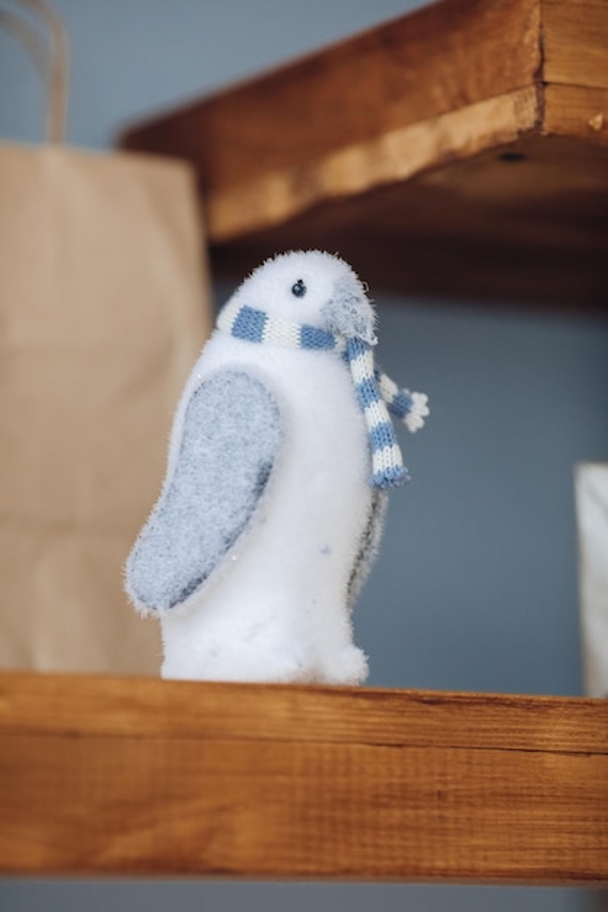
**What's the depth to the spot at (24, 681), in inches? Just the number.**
32.4

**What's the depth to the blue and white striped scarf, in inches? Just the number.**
36.0

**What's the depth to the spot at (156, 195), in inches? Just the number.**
47.1

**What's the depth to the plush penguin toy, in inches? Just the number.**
35.0

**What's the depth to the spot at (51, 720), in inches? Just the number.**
32.5

